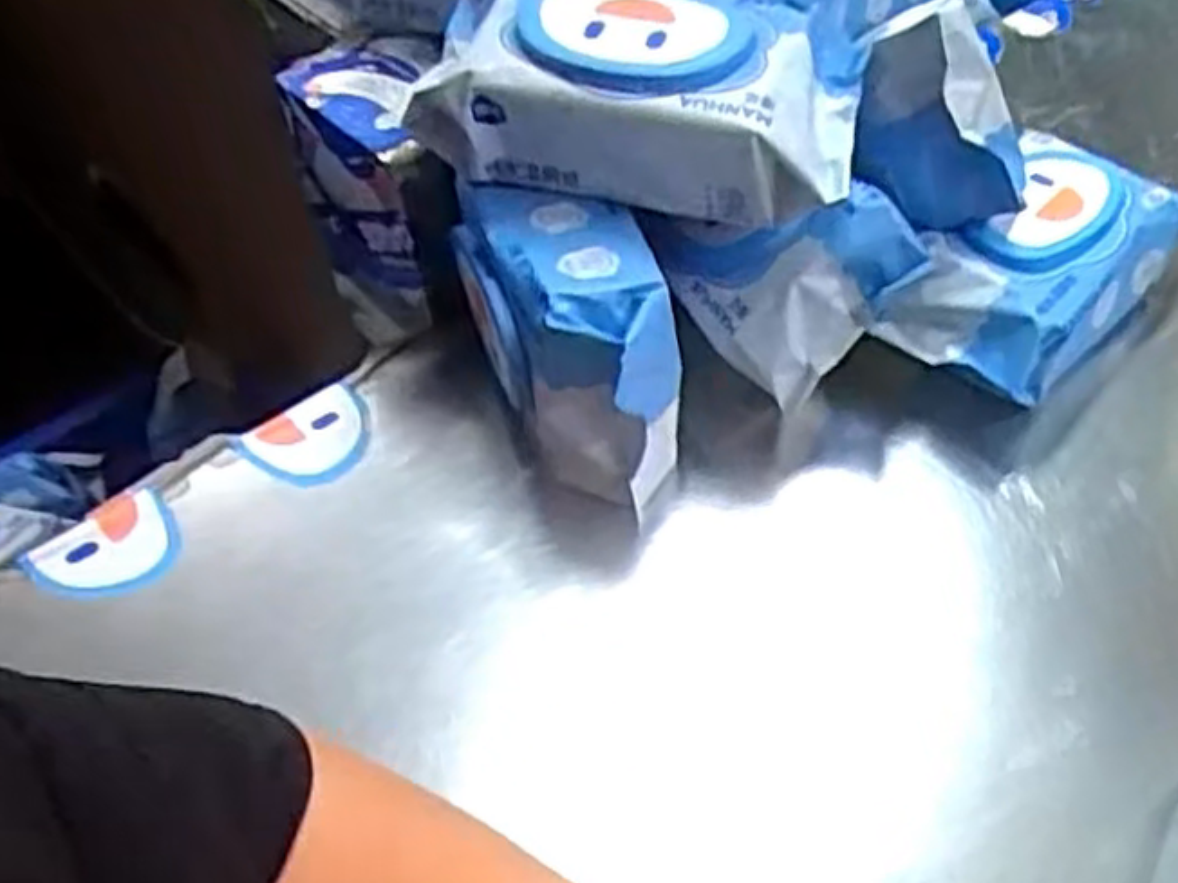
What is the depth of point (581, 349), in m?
0.544
